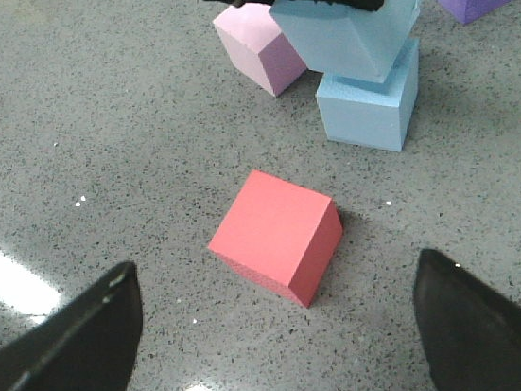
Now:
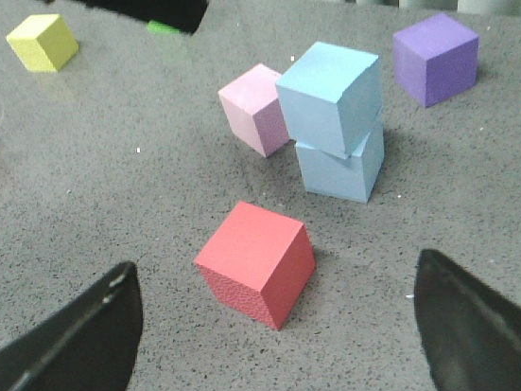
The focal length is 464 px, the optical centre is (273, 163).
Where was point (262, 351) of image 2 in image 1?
[291, 332]
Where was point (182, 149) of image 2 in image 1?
[178, 88]
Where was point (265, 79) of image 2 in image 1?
hidden
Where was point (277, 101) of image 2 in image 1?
[286, 35]
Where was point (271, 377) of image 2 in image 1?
[304, 360]
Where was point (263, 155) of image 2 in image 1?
[272, 95]
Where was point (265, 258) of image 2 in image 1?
[290, 244]
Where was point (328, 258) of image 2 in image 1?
[357, 222]
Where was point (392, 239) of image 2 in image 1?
[430, 197]
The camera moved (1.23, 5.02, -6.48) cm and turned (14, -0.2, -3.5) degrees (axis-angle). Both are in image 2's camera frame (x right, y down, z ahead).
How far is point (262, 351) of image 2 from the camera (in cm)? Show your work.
In image 1: (291, 332)
Lens distortion: small
With the camera's turn undone = (291, 332) rotated by (-14, 0.2, 3.5) degrees = (280, 477)
Shift in y = 477 - 351 = 126 px
Pixels from centre = 477 - 163 = 314 px
Depth = (focal length * move down - pixels from centre * move ahead) / shift = (464 * 5.02 - 314 * (-6.48)) / 126 = (2329.28 - (-2034.72)) / 126 = 4364 / 126 = 34.6 cm
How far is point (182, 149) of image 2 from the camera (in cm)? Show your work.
In image 1: (178, 88)
Lens distortion: small
With the camera's turn undone = (178, 88) rotated by (-14, 0.2, 3.5) degrees = (182, 197)
Shift in y = 197 - 149 = 48 px
Pixels from centre = 197 - 163 = 34 px
Depth = (focal length * move down - pixels from centre * move ahead) / shift = (464 * 5.02 - 34 * (-6.48)) / 48 = (2329.28 - (-220.32)) / 48 = 2549.6 / 48 = 53.1 cm
